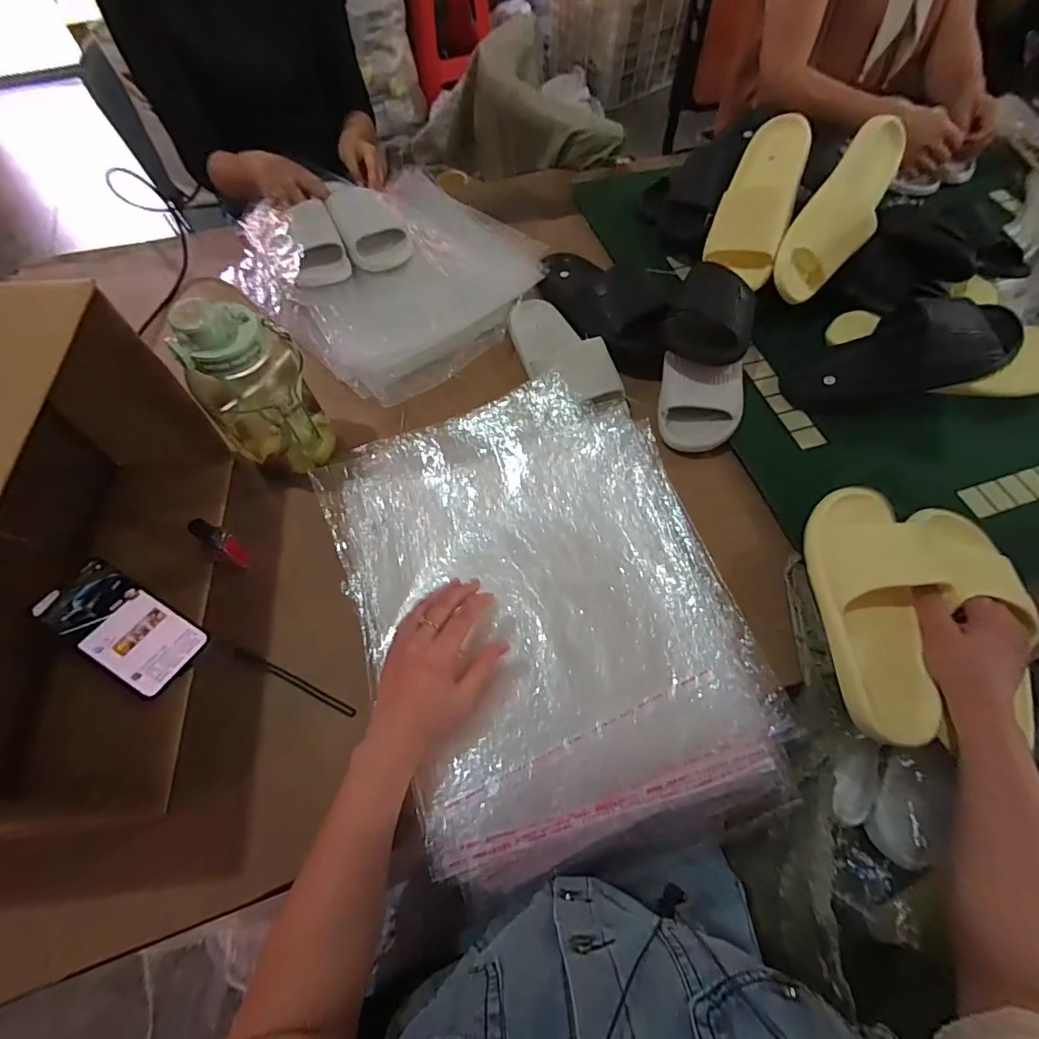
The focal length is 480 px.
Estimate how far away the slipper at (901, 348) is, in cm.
61.7
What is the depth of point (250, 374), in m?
0.47
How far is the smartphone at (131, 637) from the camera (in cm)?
47.9
